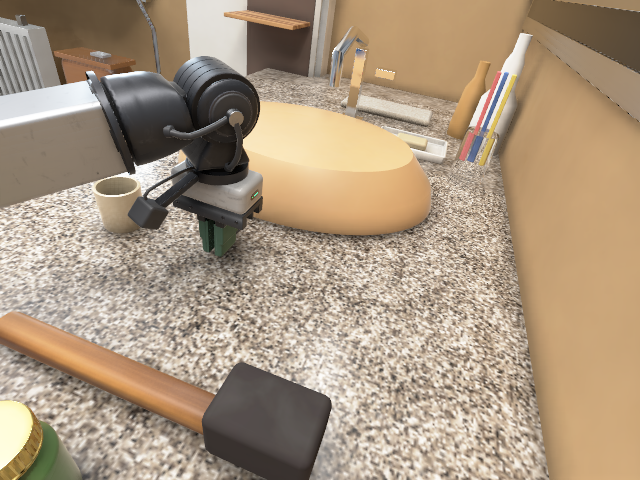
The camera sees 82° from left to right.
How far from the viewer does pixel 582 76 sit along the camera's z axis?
0.54 m

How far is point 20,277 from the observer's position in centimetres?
44.3

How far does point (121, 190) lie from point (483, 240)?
1.950 ft

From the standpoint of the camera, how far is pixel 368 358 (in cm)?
41.5

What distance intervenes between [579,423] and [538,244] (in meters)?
0.28

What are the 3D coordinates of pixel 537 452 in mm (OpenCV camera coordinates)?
(210, 205, 354)

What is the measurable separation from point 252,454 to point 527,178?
65.4cm

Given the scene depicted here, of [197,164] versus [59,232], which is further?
[59,232]

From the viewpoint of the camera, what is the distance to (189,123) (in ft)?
1.10

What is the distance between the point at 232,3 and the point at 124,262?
125.2 centimetres

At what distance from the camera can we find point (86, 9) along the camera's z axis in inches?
89.21

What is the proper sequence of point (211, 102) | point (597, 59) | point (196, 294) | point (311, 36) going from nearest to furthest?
point (211, 102), point (196, 294), point (597, 59), point (311, 36)

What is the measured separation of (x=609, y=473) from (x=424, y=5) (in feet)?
4.56

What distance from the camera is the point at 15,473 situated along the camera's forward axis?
0.21 metres

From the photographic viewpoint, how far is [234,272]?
49.8 cm

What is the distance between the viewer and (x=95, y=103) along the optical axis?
292 millimetres

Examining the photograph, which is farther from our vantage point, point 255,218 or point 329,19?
point 329,19

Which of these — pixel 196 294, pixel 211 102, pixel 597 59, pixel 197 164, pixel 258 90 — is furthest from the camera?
pixel 258 90

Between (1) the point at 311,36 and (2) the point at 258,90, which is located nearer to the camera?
(2) the point at 258,90

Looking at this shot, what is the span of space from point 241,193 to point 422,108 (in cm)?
104.2

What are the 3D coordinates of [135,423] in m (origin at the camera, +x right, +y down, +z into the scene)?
(-0.165, 0.164, 0.328)

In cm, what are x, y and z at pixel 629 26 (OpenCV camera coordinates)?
(36.8, -25.4, 43.6)

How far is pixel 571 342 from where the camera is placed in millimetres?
369
